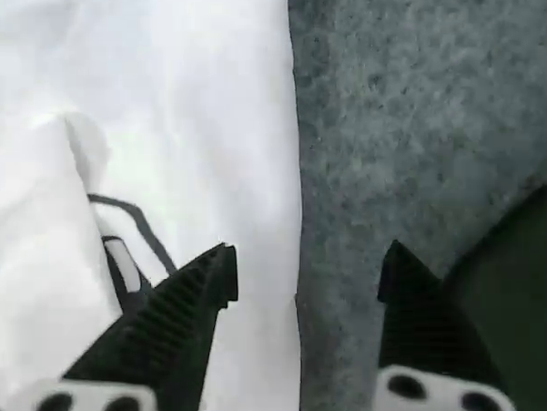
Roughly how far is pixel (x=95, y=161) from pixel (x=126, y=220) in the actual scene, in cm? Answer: 2.7 centimeters
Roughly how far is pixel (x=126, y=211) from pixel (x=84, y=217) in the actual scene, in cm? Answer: 1.7 centimeters
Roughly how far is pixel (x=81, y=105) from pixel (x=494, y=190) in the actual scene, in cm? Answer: 17.0 centimeters
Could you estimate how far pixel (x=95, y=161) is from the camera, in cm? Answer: 16.1 centimeters
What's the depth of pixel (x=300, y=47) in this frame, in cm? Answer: 15.2 centimeters
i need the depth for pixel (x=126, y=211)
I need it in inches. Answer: 6.7 inches
